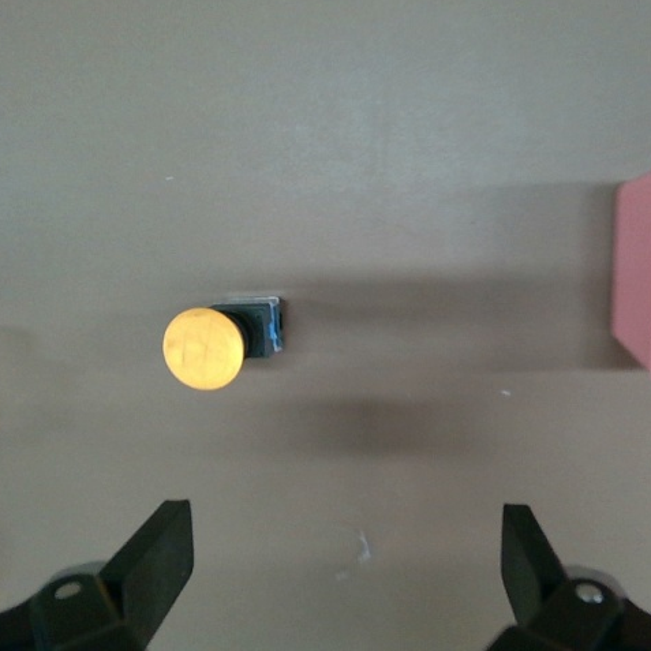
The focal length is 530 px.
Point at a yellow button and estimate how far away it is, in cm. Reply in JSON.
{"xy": [202, 343], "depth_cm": 24.3}
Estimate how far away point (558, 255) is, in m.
0.31
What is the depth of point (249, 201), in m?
0.31
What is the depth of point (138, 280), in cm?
31.6
